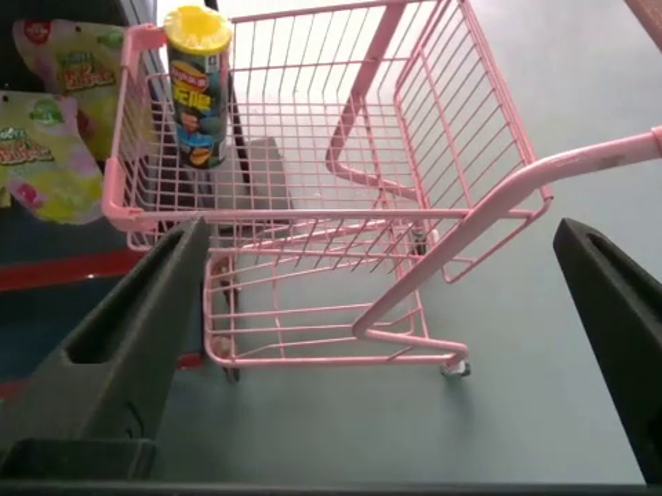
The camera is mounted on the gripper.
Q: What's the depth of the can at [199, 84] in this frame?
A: 20.5 in
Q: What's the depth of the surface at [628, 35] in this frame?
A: 78.8 in
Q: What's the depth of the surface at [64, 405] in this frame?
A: 2.6 in
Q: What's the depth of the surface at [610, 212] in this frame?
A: 58.9 in
